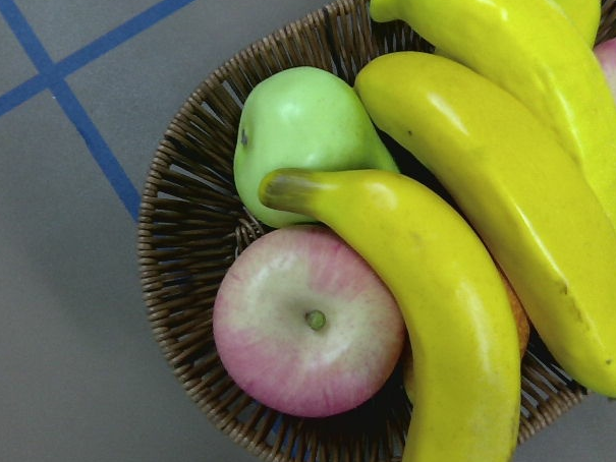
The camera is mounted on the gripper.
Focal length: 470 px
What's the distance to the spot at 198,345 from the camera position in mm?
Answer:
about 225 mm
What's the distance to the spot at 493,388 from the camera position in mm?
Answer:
about 165 mm
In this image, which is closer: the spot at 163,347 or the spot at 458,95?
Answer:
the spot at 458,95
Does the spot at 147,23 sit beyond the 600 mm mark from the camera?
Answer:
no
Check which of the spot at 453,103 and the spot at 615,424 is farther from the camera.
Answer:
the spot at 615,424
